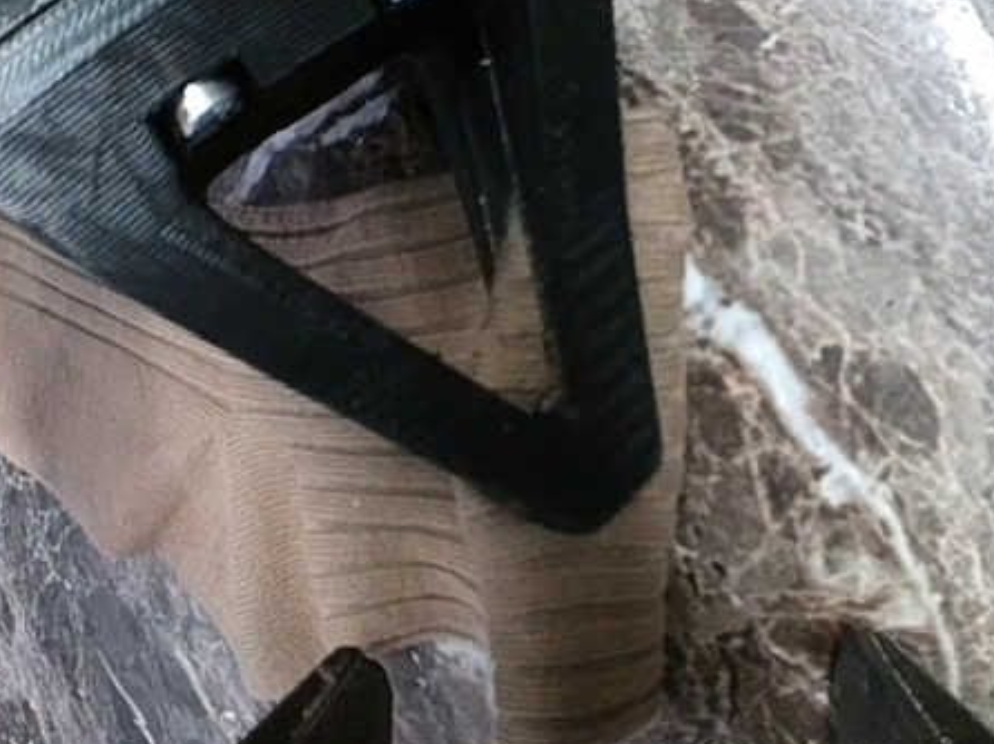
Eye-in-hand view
- axial distance tip to the tan sock at pixel (319,542): 1.1 inches
- TCP lateral offset to the tan sock at pixel (319,542): 1.9 inches to the left
